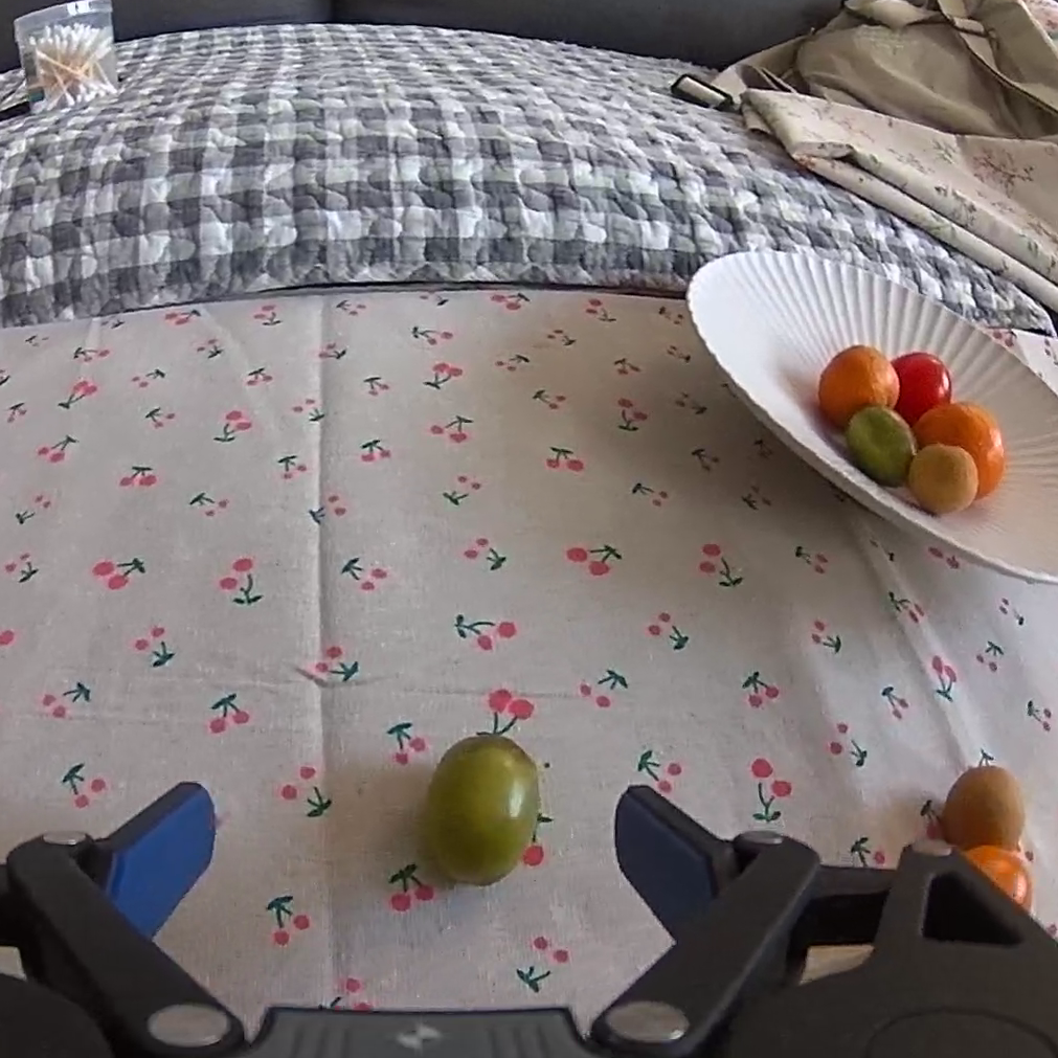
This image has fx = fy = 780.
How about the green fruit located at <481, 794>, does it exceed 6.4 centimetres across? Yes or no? no
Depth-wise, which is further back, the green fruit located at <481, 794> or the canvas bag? canvas bag
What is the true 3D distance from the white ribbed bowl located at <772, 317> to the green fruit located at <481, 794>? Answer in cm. 26.4
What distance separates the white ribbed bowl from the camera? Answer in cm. 30.8
